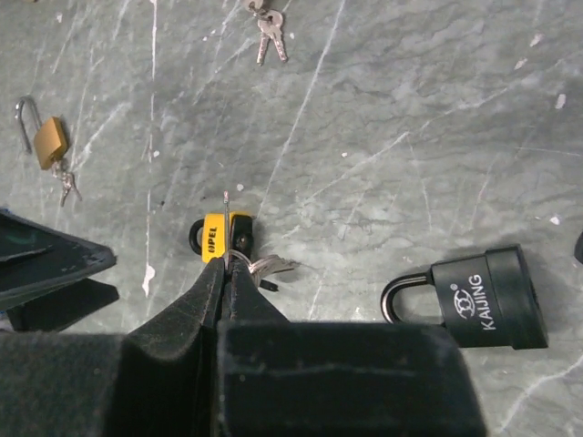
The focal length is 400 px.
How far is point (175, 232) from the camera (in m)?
0.40
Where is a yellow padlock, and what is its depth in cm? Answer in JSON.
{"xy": [51, 146], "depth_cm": 49.8}
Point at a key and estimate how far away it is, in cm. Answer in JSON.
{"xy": [271, 25], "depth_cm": 32.6}
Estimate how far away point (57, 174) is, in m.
0.52
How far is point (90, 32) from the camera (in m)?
0.47
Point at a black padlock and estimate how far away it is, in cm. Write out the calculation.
Location: (483, 284)
Edge pixels: (449, 260), (470, 347)
Size in pixels = sqrt((470 - 449)^2 + (347 - 260)^2) = 89 px
Real size ≈ 5.2 cm
Depth = focal length * real size / size in pixels = 400 * 5.2 / 89 = 23.4 cm
